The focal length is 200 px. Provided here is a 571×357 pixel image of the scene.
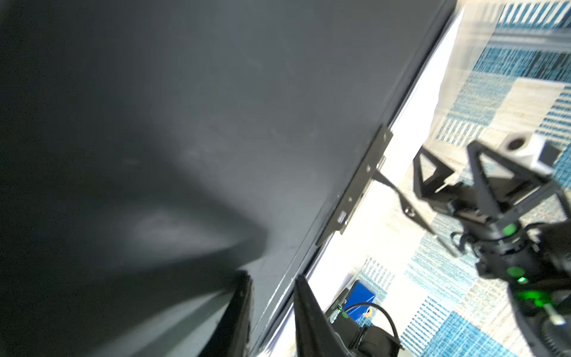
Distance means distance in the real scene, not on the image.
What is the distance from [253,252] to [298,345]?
0.117 ft

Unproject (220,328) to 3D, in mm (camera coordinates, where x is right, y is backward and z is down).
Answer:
(-18, -62, 46)

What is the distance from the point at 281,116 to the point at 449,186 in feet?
1.275

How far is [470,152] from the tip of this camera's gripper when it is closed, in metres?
0.266

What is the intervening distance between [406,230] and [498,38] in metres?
0.570

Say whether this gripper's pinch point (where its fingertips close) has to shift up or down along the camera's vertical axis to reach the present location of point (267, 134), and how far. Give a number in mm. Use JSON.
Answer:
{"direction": "up", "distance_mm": 61}

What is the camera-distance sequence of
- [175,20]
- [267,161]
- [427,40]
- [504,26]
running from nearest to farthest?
1. [175,20]
2. [267,161]
3. [427,40]
4. [504,26]

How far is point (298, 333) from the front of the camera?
0.076 meters

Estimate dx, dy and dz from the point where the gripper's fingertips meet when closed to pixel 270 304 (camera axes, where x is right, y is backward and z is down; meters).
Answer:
(-0.003, -0.034, 0.028)

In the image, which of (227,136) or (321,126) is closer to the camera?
(227,136)

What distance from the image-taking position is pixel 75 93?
1.19 inches

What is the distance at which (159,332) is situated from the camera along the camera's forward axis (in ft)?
0.215

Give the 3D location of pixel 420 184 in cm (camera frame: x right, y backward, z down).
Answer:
(23.9, -32.8, 1.7)

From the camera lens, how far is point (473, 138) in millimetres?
591

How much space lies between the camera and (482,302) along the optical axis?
1.835ft

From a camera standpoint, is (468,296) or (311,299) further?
(468,296)

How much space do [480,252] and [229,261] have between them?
39.0 cm

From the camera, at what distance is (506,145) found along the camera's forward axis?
539 mm

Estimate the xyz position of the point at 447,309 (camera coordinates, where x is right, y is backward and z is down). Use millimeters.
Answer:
(523, -608, 390)

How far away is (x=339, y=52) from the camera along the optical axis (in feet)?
0.199

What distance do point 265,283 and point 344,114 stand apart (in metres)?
0.089

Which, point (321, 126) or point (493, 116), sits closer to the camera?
point (321, 126)

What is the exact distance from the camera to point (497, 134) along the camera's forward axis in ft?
1.837

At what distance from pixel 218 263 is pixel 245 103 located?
0.172 ft

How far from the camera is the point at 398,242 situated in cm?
68.9

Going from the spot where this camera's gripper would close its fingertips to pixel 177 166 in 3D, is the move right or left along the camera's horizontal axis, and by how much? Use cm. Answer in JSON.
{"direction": "left", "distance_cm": 2.0}

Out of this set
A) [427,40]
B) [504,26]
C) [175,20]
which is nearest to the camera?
[175,20]
